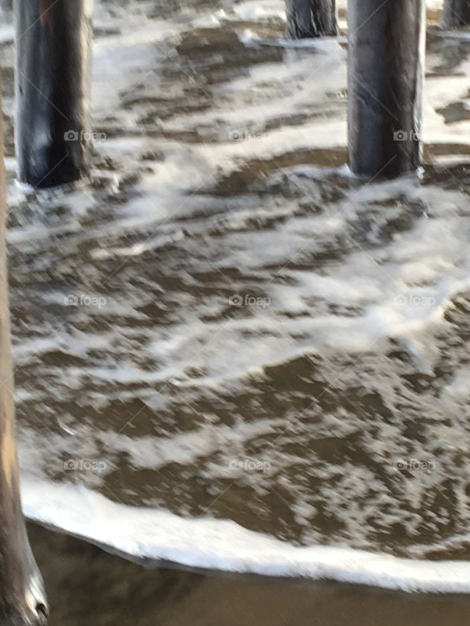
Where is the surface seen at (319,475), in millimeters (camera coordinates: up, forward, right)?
(-364, 2839, 190)

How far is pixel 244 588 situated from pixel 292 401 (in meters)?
0.90

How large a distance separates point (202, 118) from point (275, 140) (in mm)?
500

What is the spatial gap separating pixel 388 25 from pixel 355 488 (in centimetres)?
218

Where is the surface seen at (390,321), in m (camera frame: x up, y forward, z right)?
(-0.02, 3.72, 0.46)

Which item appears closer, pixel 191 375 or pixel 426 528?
pixel 426 528

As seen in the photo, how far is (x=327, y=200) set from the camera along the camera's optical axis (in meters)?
4.70

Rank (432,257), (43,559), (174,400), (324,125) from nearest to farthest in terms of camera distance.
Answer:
(43,559) < (174,400) < (432,257) < (324,125)

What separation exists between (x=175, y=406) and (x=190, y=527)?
631mm

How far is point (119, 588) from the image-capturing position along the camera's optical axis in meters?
2.37

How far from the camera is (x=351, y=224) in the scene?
175 inches

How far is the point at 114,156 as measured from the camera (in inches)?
207

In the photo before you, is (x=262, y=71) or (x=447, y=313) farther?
(x=262, y=71)

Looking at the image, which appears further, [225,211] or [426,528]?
[225,211]

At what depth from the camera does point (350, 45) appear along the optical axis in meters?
4.53

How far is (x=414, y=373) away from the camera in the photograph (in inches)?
133

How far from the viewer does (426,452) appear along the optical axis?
2.95 m

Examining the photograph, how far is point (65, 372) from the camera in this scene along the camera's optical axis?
339 cm

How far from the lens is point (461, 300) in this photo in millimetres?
3867

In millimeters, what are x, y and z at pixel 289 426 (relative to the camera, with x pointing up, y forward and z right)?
(-275, 3075, 132)

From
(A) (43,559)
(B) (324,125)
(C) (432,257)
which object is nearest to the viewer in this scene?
(A) (43,559)

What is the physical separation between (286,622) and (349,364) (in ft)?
4.09

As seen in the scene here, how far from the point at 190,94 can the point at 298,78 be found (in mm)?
571
